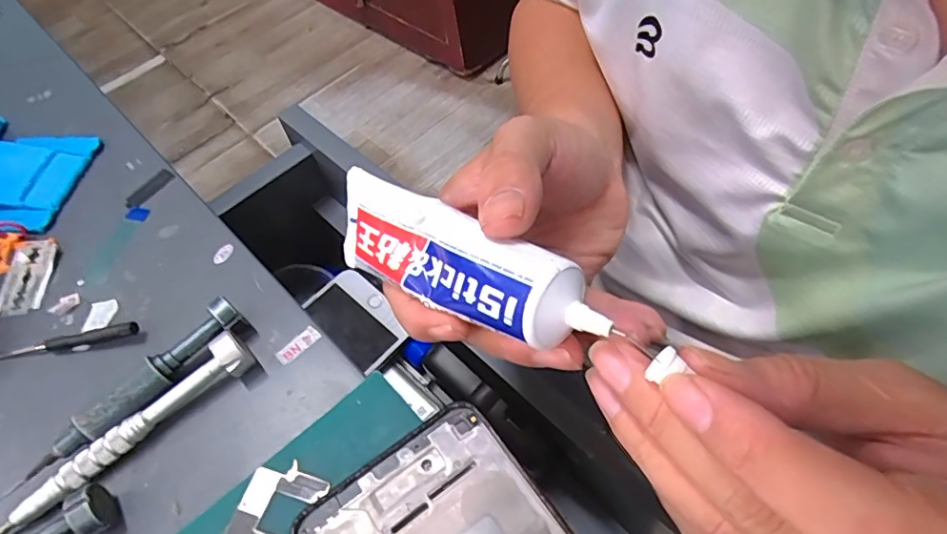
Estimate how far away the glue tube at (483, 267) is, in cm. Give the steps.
Edge pixels: (346, 208), (613, 332)
Actual span ≈ 10.8 cm
Span in pixels = √((613 − 346)² + (332 − 208)²) = 294 px
Focal length ≈ 540 px
Depth = focal length × actual span / span in pixels = 540 × 10.8 / 294 = 19.8 cm
